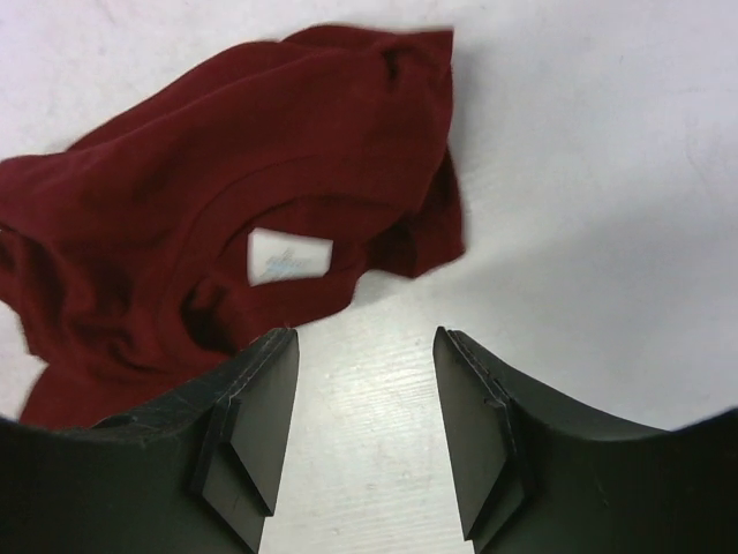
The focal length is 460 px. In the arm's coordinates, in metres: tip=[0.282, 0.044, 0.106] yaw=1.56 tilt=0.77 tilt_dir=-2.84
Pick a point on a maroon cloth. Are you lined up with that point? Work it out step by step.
Maroon cloth: at (311, 133)
Going straight down, the gripper lands at: (414, 283)
Error right in the image: about -0.038 m
Error up in the image: about 0.074 m
Image right, in the arm's axes = (cos(yaw), sin(yaw)) = (cos(1.56), sin(1.56)) = (0.011, 1.000)
Image up, in the arm's axes = (-sin(yaw), cos(yaw)) = (-1.000, 0.011)
Move = error right * image right + error up * image up = -0.038 * (0.011, 1.000) + 0.074 * (-1.000, 0.011) = (-0.074, -0.037) m
Goal = tip + move = (0.282, 0.044) + (-0.074, -0.037) = (0.208, 0.007) m
Length of the move = sqrt((-0.074)^2 + (-0.037)^2) = 0.083 m
Lined up (within 0.02 m)? 0.083 >= 0.02, so no
